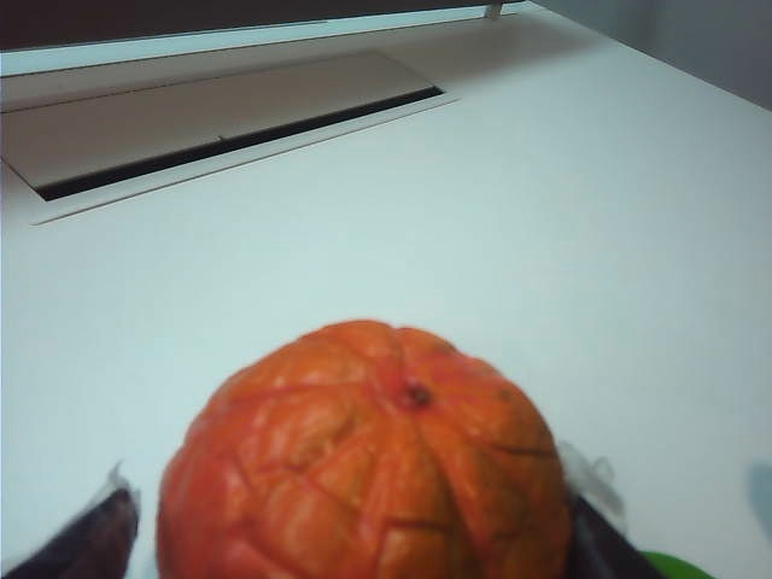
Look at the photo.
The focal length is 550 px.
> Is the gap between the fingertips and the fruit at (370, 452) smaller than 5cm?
Yes.
